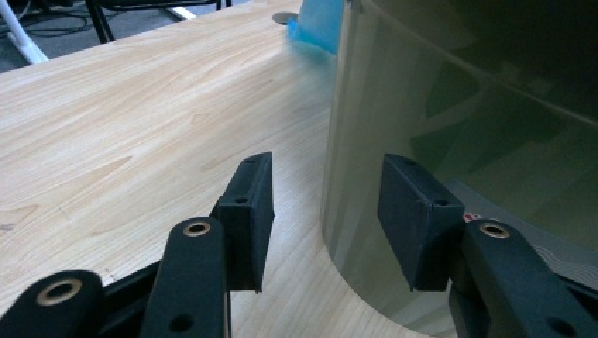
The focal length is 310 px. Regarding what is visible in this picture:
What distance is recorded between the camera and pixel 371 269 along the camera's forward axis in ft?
0.590

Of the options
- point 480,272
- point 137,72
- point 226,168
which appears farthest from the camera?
point 137,72

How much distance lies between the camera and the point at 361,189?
0.515 ft

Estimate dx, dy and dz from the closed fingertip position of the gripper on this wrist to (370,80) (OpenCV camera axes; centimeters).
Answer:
(1.6, -3.9, -0.5)

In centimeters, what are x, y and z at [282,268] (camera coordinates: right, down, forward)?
(-1.1, 6.8, 21.0)

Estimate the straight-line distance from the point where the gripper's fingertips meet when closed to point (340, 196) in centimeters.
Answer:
6.8

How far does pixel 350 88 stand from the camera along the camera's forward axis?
129 mm

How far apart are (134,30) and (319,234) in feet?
5.879

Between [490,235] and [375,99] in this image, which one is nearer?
[490,235]

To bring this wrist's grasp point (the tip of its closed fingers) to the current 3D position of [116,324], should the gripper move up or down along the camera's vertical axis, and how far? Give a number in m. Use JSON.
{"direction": "down", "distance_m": 0.023}

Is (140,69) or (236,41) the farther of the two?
(236,41)

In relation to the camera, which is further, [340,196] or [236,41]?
[236,41]

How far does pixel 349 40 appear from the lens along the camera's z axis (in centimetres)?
11.8

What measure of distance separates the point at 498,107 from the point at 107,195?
25.6 cm

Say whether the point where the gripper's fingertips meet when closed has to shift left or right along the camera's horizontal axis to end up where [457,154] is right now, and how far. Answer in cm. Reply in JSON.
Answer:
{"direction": "right", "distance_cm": 3.9}

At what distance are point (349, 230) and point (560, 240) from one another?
106 millimetres

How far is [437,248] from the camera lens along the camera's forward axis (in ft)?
0.252

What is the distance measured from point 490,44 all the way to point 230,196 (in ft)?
0.242

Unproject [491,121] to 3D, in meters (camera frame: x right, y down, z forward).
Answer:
(0.057, -0.014, 0.091)

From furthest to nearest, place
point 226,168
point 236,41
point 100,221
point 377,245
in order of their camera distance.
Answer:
point 236,41 → point 226,168 → point 100,221 → point 377,245

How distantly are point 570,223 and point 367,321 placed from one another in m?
0.136

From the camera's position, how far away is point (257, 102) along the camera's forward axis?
0.329 meters

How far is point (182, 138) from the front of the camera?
283 millimetres

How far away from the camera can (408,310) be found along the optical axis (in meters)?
0.179

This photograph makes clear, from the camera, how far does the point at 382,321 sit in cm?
19.3

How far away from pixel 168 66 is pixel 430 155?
34.5 cm

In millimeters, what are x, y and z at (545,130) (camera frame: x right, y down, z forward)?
(70, -11, 87)
